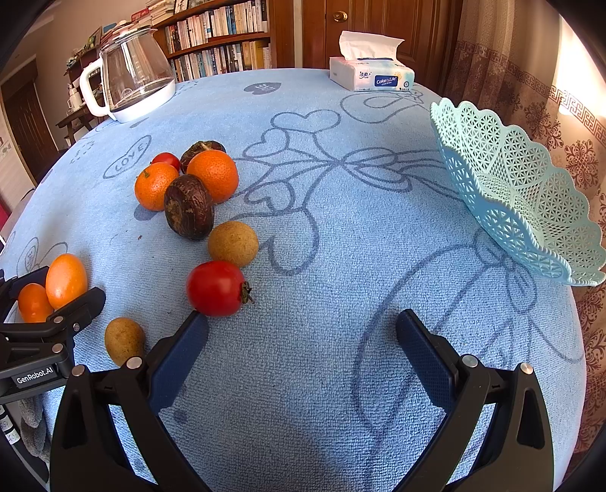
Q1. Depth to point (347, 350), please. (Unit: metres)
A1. Roughly 0.101 m.

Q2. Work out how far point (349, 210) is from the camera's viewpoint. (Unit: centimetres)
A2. It's roughly 15.1 cm from the lens.

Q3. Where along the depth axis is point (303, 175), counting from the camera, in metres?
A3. Somewhere near 0.173 m.

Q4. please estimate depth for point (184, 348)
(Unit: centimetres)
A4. It's 8.1 cm away.

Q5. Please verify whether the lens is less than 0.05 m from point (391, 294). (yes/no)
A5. no

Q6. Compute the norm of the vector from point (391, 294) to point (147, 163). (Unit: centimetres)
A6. Straight line: 26.0 cm.

